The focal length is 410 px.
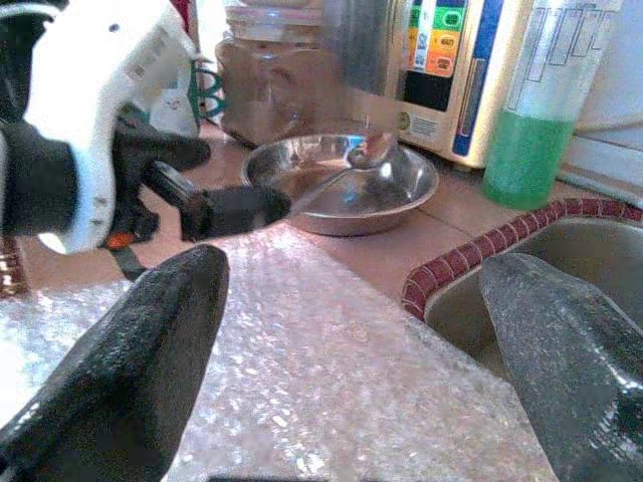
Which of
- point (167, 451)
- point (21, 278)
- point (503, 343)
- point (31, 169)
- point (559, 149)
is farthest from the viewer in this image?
point (559, 149)

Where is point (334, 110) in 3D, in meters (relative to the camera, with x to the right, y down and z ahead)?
(0.015, -0.137, 0.446)

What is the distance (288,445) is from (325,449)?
1.3 centimetres

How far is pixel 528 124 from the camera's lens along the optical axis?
33.9 cm

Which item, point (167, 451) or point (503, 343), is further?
point (503, 343)

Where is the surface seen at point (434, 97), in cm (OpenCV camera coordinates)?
(11.6, -13.9, 41.0)

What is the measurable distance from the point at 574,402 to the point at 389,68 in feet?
1.29

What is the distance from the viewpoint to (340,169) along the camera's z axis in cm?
38.5

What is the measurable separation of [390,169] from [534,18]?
161 millimetres

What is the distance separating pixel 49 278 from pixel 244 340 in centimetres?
13.9

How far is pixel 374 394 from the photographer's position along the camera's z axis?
15.9 cm

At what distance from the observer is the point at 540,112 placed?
0.33 meters

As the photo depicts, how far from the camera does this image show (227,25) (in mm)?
435

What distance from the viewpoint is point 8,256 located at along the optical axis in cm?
25.5

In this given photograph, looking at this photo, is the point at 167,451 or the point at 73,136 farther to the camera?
the point at 73,136

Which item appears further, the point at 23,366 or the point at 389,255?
the point at 389,255

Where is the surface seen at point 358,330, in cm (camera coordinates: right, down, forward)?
(1.8, 4.5, 19.1)

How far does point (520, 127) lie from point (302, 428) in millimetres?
311

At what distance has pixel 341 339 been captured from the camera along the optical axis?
0.609 ft

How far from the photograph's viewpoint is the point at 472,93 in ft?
1.24

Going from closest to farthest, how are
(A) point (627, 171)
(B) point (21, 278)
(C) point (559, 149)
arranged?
1. (B) point (21, 278)
2. (C) point (559, 149)
3. (A) point (627, 171)

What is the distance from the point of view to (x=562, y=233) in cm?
38.7

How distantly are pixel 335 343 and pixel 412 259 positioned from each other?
12.5 centimetres
